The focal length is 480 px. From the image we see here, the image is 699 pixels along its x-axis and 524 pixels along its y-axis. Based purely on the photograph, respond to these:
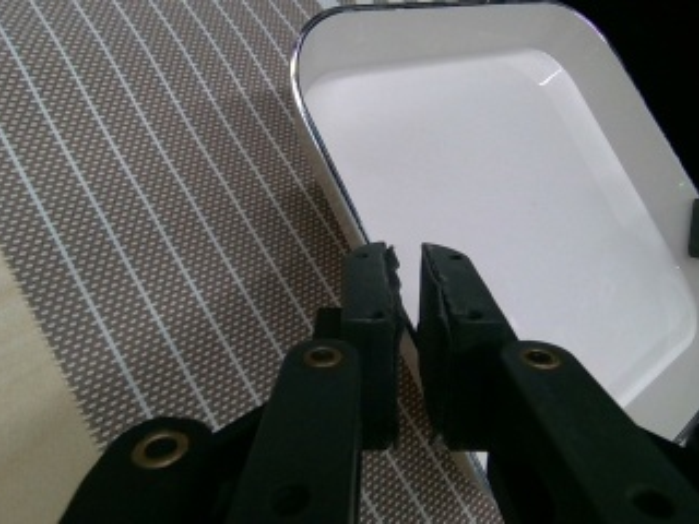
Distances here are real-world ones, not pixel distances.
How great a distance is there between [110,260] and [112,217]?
14 millimetres

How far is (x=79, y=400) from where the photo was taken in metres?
0.117

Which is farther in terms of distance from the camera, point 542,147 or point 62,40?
point 542,147

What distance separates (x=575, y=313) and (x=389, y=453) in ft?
0.267

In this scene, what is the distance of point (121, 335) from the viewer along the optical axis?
12.7cm

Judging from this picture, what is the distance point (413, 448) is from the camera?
14.6 cm

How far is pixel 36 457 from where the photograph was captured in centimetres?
10.9

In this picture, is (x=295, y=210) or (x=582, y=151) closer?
(x=295, y=210)

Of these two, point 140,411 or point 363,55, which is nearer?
point 140,411

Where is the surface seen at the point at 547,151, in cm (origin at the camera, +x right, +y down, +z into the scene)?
(7.7, -4.3, 18.2)

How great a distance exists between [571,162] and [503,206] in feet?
0.142

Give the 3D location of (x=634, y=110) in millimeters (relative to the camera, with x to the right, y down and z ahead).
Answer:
(115, -61, 186)

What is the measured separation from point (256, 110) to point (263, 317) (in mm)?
81

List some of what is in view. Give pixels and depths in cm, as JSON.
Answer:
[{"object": "plate", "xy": [514, 164], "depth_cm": 17.5}]

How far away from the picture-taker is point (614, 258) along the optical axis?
0.584 ft

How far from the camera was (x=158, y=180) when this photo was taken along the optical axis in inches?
5.90

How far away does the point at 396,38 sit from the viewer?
0.525 ft

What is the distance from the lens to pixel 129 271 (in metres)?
0.135
